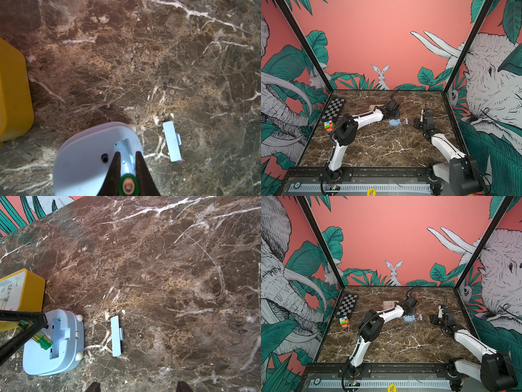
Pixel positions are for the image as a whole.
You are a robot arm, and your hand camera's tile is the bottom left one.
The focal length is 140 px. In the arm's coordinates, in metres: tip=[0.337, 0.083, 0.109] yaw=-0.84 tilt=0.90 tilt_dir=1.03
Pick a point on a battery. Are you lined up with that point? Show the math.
Battery: at (42, 340)
Going straight down, the gripper lands at: (164, 379)
Gap right in the image: about -0.154 m
Gap up in the image: about 0.044 m
Image right, in the arm's axes = (cos(yaw), sin(yaw)) = (cos(-0.84), sin(-0.84)) = (0.667, -0.745)
Image up, in the arm's axes = (-sin(yaw), cos(yaw)) = (0.745, 0.667)
Move = gap right * image right + gap up * image up = -0.154 * (0.667, -0.745) + 0.044 * (0.745, 0.667) = (-0.070, 0.144) m
Target = tip + move = (0.337, 0.083) + (-0.070, 0.144) = (0.267, 0.227) m
Length of the move = sqrt((-0.070)^2 + 0.144^2) = 0.160 m
Lined up (within 0.02 m)? 0.160 >= 0.02, so no
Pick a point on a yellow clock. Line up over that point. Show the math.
Yellow clock: at (33, 291)
Going straight down, the gripper lands at: (164, 379)
Gap right in the image: about -0.255 m
Gap up in the image: about 0.148 m
Image right, in the arm's axes = (cos(yaw), sin(yaw)) = (cos(-0.84), sin(-0.84)) = (0.667, -0.745)
Image up, in the arm's axes = (-sin(yaw), cos(yaw)) = (0.745, 0.667)
Move = gap right * image right + gap up * image up = -0.255 * (0.667, -0.745) + 0.148 * (0.745, 0.667) = (-0.060, 0.289) m
Target = tip + move = (0.337, 0.083) + (-0.060, 0.289) = (0.277, 0.372) m
Length of the move = sqrt((-0.060)^2 + 0.289^2) = 0.295 m
Lined up already (within 0.02 m)? 0.295 >= 0.02, so no
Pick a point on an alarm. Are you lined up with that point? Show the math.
Alarm: at (40, 363)
Going straight down, the gripper lands at: (164, 379)
Gap right in the image: about -0.174 m
Gap up in the image: about 0.017 m
Image right, in the arm's axes = (cos(yaw), sin(yaw)) = (cos(-0.84), sin(-0.84)) = (0.667, -0.745)
Image up, in the arm's axes = (-sin(yaw), cos(yaw)) = (0.745, 0.667)
Move = gap right * image right + gap up * image up = -0.174 * (0.667, -0.745) + 0.017 * (0.745, 0.667) = (-0.103, 0.141) m
Target = tip + move = (0.337, 0.083) + (-0.103, 0.141) = (0.234, 0.224) m
Length of the move = sqrt((-0.103)^2 + 0.141^2) = 0.175 m
Lined up (within 0.02 m)? 0.175 >= 0.02, so no
